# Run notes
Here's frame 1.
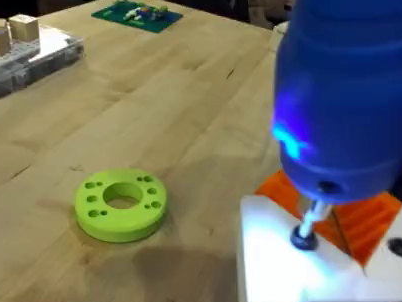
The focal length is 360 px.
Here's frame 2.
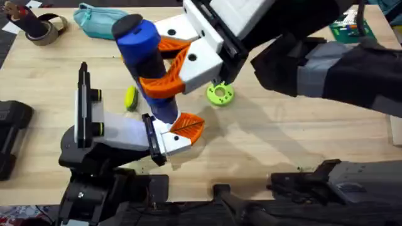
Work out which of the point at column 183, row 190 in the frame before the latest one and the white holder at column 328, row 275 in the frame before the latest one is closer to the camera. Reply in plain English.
It looks like the white holder at column 328, row 275 in the frame before the latest one is nearer.
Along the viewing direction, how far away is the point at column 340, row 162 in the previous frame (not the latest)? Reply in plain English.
82 mm or so.
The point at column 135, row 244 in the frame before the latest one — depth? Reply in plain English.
Looks like 339 mm.
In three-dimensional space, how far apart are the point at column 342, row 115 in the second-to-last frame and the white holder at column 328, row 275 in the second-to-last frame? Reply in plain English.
Estimated: 38 mm.
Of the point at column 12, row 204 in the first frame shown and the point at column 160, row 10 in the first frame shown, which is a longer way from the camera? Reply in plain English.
The point at column 160, row 10 in the first frame shown is farther.
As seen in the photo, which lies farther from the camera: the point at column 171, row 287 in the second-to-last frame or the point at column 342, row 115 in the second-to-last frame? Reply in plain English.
Probably the point at column 171, row 287 in the second-to-last frame.
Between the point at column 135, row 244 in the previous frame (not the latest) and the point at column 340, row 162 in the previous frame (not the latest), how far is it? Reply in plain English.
285 mm or so.
